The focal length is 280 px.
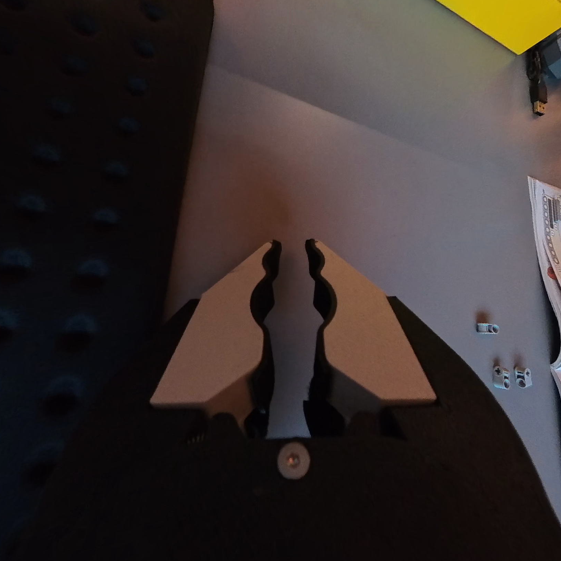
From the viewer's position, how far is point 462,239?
8.47 inches

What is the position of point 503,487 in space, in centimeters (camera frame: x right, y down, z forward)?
(4.1, 3.7, 4.9)

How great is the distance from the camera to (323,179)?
0.18 meters

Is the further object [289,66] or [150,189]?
[289,66]

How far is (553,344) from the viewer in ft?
0.77

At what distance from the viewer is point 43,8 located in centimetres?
11.8

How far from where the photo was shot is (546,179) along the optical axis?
268 mm

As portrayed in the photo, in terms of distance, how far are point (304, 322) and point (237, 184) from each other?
89 mm

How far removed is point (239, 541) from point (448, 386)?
2.10 inches

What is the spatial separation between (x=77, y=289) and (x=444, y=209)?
241 millimetres

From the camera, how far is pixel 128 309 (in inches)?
4.62

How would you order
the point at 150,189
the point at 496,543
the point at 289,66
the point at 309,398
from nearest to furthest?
the point at 496,543 → the point at 150,189 → the point at 309,398 → the point at 289,66

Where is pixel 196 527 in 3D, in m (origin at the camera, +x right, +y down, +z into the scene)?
(-0.013, 0.038, 0.046)

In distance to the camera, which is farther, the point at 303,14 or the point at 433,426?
the point at 303,14

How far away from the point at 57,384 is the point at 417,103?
291mm

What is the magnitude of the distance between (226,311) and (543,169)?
0.37 m

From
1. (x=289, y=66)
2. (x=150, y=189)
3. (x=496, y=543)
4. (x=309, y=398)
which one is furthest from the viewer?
(x=289, y=66)

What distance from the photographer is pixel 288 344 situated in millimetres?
158

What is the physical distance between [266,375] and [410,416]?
0.04m

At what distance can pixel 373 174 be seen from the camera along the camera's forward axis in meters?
0.19

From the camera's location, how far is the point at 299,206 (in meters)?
0.17

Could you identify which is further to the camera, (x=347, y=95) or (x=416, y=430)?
(x=347, y=95)

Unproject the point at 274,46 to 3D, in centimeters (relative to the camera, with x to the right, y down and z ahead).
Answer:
(-0.3, -15.8, 17.9)
